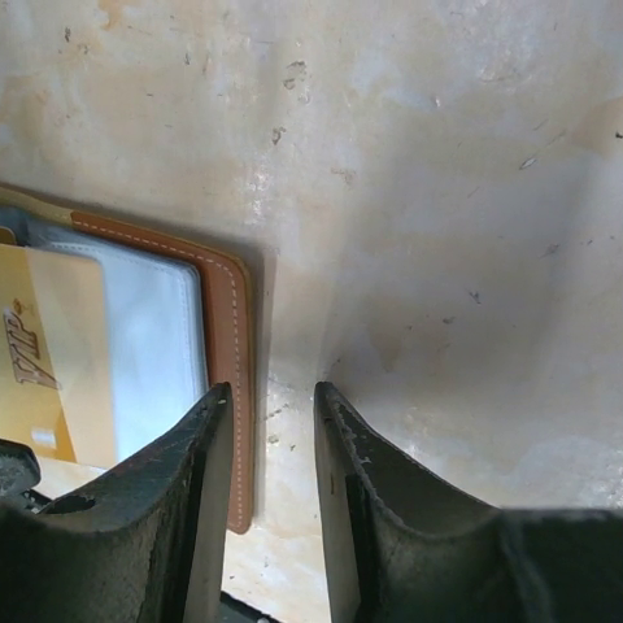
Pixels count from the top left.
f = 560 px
- Measure the sideways offset of the gold credit card @ <20, 297> from the jaws. [metres] Format: JSON Use signs: + is right.
- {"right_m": -0.076}
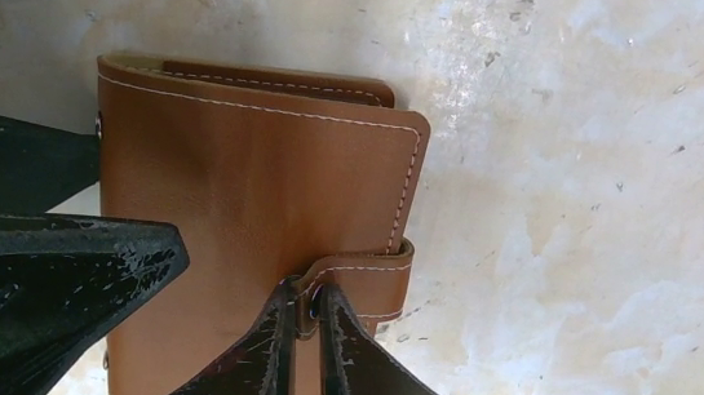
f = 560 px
- Measure the sideways offset of the brown card holder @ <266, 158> from the jaws. [metres] Format: JSON Count right as positive.
- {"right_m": -0.010}
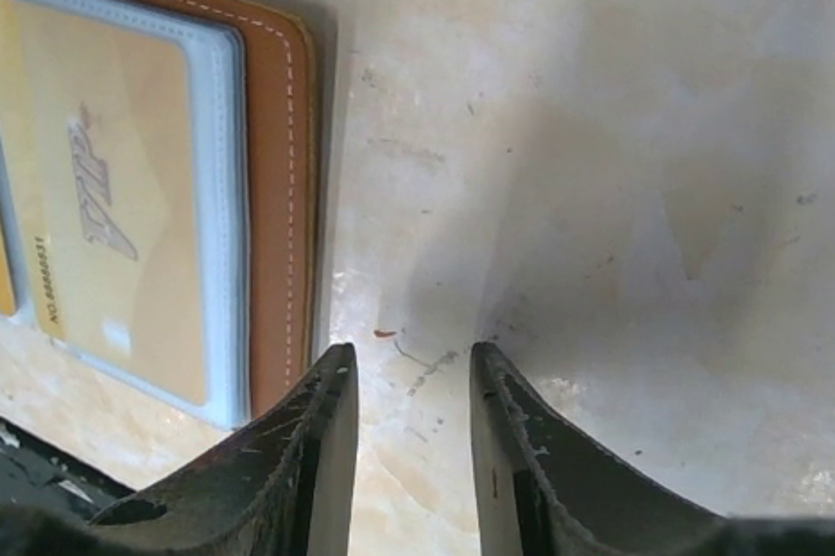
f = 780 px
- Measure the sideways offset of the gold credit card @ <85, 76> from the jaws. [metres] Format: JSON Count right as positive.
- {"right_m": -0.063}
